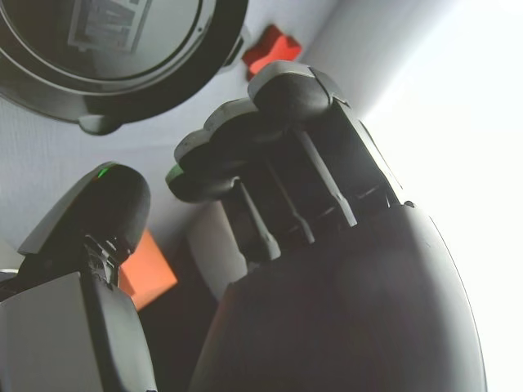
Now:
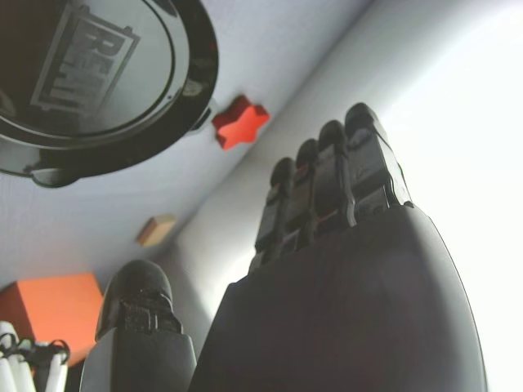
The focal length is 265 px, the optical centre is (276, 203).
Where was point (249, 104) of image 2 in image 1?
[280, 34]
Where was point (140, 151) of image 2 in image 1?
[177, 93]
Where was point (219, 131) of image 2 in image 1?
[250, 69]
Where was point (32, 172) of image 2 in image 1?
[78, 119]
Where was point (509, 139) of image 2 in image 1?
out of view
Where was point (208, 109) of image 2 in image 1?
[241, 38]
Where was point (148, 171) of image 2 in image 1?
[183, 120]
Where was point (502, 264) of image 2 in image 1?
out of view
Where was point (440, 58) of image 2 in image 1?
out of view
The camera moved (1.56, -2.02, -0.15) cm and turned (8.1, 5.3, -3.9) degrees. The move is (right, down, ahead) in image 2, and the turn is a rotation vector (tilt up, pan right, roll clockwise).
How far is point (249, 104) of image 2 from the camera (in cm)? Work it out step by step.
In image 1: (280, 34)
Lens distortion: small
Corrected for the turn = (280, 34) rotated by (-8.1, -5.3, 3.9) degrees = (265, 82)
Parallax in y = 82 - 104 = -22 px
Pixels from centre = 82 - 203 = -121 px
Depth = (focal length * move down - pixels from centre * move ahead) / parallax = (265 * (-2.02) - (-121) * (-0.15)) / (-22) = (-535.3 - 18.15) / (-22) = -553.45 / (-22) = 25.2 cm
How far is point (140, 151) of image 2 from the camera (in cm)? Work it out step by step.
In image 1: (177, 93)
Lens distortion: small
Corrected for the turn = (177, 93) rotated by (-8.1, -5.3, 3.9) degrees = (160, 124)
Parallax in y = 124 - 151 = -27 px
Pixels from centre = 124 - 203 = -79 px
Depth = (focal length * move down - pixels from centre * move ahead) / parallax = (265 * (-2.02) - (-79) * (-0.15)) / (-27) = (-535.3 - 11.85) / (-27) = -547.15 / (-27) = 20.3 cm
